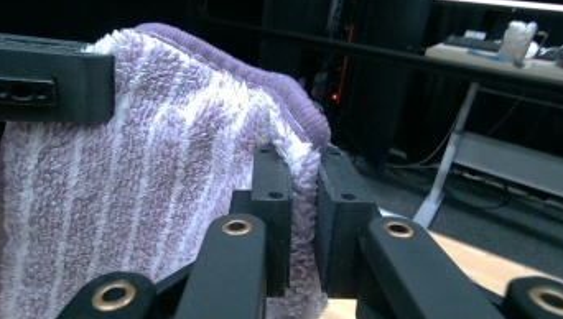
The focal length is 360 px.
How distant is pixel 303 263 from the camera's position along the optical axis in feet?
0.314

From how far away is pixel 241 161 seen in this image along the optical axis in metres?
0.113

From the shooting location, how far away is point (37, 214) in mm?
117

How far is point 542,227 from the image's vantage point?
1625 millimetres

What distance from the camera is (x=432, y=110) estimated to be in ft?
6.201

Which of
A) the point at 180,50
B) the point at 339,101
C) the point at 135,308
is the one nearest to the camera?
the point at 135,308

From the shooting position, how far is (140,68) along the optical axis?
0.114 meters

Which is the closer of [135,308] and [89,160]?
[135,308]

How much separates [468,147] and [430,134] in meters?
0.412

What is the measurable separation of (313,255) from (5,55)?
10.9cm

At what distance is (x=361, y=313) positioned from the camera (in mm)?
79

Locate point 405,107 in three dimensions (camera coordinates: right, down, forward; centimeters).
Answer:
(67.4, -28.1, 196.9)

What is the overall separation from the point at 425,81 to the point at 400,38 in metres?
0.431

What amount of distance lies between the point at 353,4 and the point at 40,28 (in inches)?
57.48

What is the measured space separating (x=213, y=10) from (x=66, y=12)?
55.0 cm

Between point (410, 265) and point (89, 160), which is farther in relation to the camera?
point (89, 160)

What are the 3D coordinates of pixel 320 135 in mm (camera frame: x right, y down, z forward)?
(12, -7, 111)

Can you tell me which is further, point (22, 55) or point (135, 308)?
point (22, 55)

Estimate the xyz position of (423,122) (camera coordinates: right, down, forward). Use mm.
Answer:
(758, -197, 1935)

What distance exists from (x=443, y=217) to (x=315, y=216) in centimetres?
171.2

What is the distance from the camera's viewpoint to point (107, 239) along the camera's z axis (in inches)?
4.80

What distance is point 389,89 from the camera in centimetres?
159.6

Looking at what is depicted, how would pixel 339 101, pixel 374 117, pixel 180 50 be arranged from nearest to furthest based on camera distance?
pixel 180 50
pixel 374 117
pixel 339 101
